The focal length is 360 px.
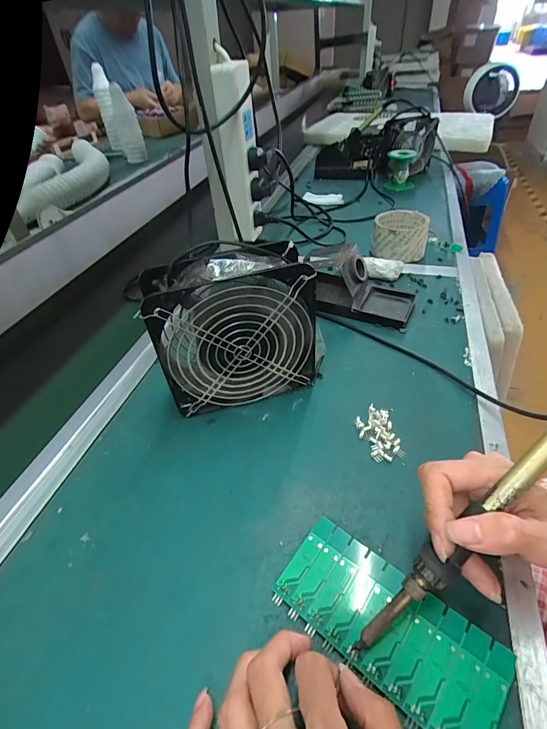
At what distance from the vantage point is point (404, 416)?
1.202 ft

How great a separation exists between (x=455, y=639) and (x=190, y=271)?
32.8 centimetres

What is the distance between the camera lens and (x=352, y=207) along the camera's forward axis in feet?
2.570

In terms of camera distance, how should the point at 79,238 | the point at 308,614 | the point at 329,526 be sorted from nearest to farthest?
the point at 308,614 < the point at 329,526 < the point at 79,238

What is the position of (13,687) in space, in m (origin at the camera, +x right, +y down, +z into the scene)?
(-0.167, 0.207, 0.233)

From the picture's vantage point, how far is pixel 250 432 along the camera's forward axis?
0.368 m

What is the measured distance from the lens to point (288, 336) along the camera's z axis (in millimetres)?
347

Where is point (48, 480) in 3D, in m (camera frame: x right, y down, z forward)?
(-0.211, 0.109, 0.342)

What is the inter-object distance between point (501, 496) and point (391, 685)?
0.130 metres

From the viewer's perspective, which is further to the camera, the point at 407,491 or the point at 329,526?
the point at 407,491

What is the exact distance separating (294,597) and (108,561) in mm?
147

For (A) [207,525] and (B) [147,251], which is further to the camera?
(B) [147,251]

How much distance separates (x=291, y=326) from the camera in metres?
0.340

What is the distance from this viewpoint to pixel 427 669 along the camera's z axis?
0.217m

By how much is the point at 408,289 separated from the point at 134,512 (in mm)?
451

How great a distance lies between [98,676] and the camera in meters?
0.234

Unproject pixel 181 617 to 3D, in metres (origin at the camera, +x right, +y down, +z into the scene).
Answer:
(-0.065, 0.177, 0.255)

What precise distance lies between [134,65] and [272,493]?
2112mm

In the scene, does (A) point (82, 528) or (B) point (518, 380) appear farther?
(B) point (518, 380)

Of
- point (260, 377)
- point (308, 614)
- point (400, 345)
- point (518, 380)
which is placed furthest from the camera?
point (518, 380)

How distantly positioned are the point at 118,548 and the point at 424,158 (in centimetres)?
102.2

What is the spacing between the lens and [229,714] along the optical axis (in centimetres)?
18.3

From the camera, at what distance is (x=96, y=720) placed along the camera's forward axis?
0.220 m
